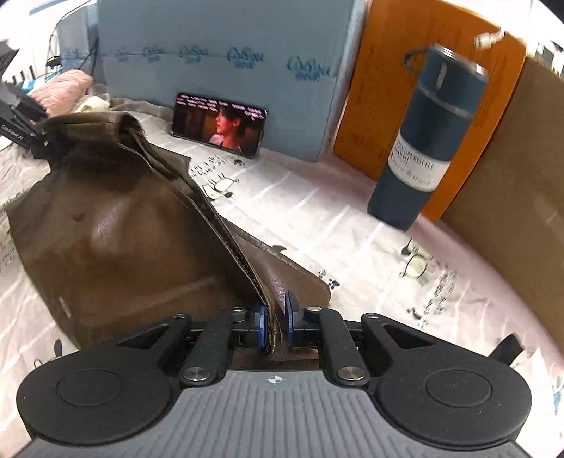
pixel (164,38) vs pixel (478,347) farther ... pixel (164,38)
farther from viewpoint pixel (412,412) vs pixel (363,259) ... pixel (363,259)
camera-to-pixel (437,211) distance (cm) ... 31.0
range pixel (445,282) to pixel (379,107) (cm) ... 23.5
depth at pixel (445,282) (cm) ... 26.5
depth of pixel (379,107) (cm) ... 29.2
